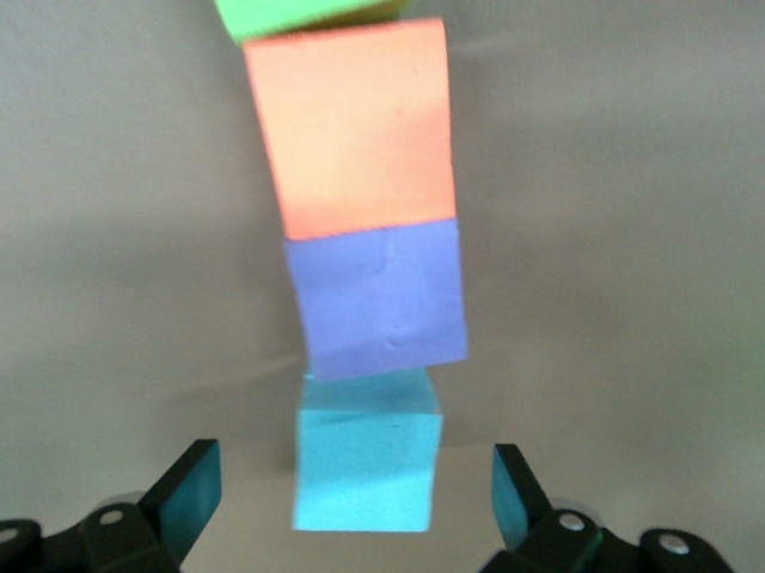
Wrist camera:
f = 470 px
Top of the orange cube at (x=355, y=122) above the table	6 cm
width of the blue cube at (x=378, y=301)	6 cm
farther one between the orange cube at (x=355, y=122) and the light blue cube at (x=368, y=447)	The light blue cube
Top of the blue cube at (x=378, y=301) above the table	6 cm
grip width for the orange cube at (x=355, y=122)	6 cm
